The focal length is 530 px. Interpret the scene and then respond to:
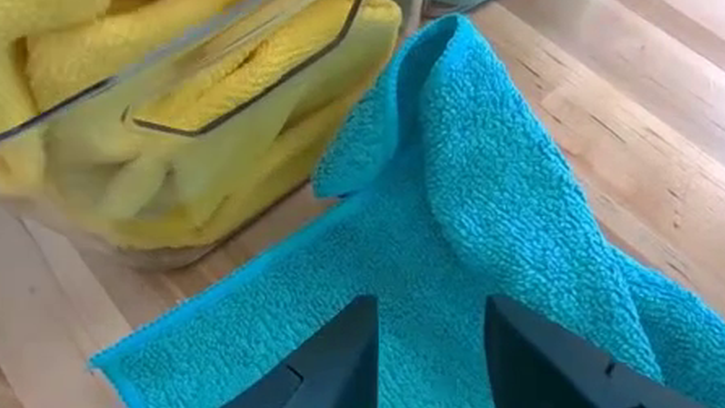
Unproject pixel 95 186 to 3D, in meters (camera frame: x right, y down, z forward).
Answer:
(-0.074, -0.005, 0.152)

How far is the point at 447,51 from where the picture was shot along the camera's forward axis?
182mm

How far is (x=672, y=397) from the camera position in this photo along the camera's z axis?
63 millimetres

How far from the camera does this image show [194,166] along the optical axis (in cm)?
16.6

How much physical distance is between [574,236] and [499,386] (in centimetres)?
9.8

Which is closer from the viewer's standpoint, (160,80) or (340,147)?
(160,80)

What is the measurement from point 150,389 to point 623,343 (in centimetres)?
16.3

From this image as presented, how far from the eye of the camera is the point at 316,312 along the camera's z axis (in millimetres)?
200

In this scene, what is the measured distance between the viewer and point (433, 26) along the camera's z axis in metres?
0.188

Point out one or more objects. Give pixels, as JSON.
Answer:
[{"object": "clear basket", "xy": [267, 47]}]

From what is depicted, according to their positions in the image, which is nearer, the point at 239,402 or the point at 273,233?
the point at 239,402

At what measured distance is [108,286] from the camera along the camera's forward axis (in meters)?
0.215

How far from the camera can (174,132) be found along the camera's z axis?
148mm

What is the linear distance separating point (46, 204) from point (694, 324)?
20.5 centimetres

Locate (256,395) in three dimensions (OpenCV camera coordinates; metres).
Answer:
(-0.013, 0.024, 0.065)

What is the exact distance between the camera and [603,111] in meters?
0.239

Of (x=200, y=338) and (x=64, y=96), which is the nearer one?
(x=64, y=96)

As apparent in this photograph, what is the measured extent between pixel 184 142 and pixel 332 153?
0.056 m
